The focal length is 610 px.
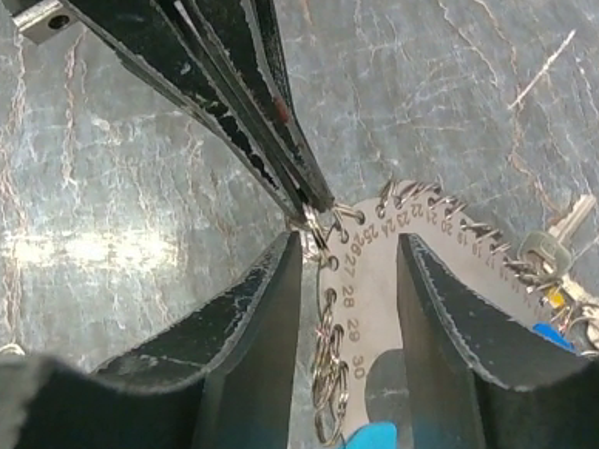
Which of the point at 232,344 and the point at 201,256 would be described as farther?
the point at 201,256

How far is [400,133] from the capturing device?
29.6 cm

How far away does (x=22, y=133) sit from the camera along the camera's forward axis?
298 mm

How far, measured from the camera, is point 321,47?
0.312 metres

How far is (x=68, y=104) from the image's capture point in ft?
0.992

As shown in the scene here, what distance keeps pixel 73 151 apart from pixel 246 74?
7.27 inches

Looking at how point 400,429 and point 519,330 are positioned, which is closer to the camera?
point 519,330

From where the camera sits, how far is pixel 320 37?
31.4 cm

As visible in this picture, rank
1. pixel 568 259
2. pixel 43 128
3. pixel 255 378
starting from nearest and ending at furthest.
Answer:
pixel 255 378 < pixel 568 259 < pixel 43 128

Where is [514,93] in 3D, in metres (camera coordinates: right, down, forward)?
(0.113, -0.069, 0.303)

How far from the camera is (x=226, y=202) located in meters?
0.286

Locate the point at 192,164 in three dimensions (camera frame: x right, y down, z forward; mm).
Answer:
(-50, -29, 292)

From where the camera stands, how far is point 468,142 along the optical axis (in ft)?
0.967

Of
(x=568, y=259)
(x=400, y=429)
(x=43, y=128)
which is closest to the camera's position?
(x=400, y=429)

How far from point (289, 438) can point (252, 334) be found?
0.176m

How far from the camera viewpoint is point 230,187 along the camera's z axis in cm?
28.8

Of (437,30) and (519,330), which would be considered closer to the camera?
(519,330)

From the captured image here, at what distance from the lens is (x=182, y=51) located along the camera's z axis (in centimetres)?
13.0

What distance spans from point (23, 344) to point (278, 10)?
20.1cm

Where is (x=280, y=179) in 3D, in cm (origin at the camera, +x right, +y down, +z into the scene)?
(-0.5, -1.1, 15.1)

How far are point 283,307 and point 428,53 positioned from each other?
0.233 meters

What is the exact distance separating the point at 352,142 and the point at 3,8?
196 mm

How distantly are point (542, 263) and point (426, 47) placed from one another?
0.418 feet
